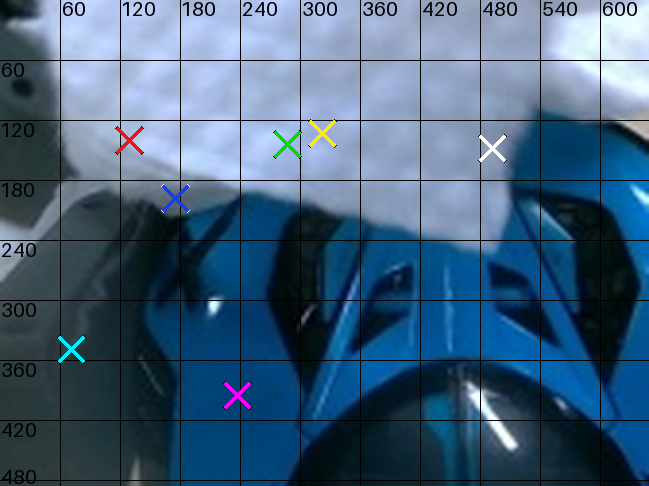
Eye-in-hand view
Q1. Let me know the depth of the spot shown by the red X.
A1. 9.5 centimetres.

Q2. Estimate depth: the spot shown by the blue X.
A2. 9.0 centimetres.

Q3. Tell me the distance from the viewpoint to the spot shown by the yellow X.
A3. 8.7 centimetres.

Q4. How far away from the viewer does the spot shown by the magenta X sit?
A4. 7.3 centimetres.

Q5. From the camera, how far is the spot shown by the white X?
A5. 7.6 centimetres.

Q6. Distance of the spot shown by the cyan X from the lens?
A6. 6.8 centimetres.

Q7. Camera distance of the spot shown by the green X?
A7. 8.8 centimetres.

